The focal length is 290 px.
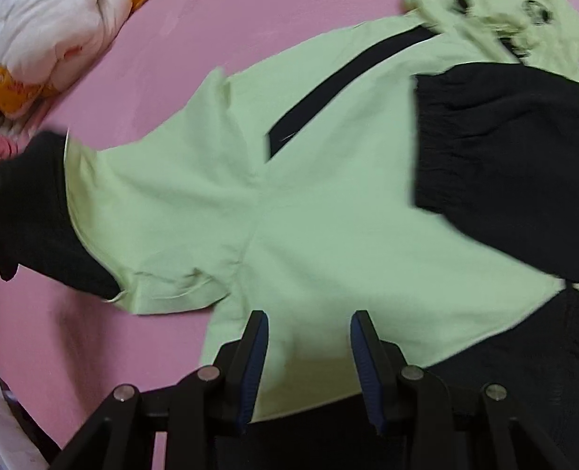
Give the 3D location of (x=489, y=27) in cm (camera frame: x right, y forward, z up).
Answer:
(19.1, 17.5, 20.9)

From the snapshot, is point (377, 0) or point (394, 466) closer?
point (394, 466)

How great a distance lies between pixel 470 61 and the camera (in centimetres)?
17.7

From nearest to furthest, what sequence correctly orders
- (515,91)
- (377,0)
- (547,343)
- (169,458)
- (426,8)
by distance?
(169,458) → (547,343) → (515,91) → (426,8) → (377,0)

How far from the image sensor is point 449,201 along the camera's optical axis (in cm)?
16.4

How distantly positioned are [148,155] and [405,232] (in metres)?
0.258

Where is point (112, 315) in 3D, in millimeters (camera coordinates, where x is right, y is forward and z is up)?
(-182, 246, -80)

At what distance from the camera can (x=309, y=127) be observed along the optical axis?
20.6 cm

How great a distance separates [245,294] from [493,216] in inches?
6.96

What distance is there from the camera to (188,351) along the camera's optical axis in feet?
0.683

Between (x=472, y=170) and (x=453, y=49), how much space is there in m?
0.124

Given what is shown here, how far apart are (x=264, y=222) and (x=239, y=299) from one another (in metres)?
0.058

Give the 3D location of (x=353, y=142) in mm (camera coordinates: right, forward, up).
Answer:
(45, 193, 66)

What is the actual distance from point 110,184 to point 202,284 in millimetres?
182

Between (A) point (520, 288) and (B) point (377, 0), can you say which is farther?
(B) point (377, 0)

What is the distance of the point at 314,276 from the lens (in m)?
0.181

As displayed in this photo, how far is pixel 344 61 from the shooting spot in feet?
0.695

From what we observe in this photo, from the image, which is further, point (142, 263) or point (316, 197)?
point (142, 263)

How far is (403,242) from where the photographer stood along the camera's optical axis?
16.8cm

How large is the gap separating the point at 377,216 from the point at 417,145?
0.059 m

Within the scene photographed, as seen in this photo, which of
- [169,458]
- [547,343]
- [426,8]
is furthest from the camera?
[426,8]

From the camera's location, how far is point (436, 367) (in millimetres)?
146

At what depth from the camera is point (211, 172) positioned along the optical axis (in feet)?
0.733
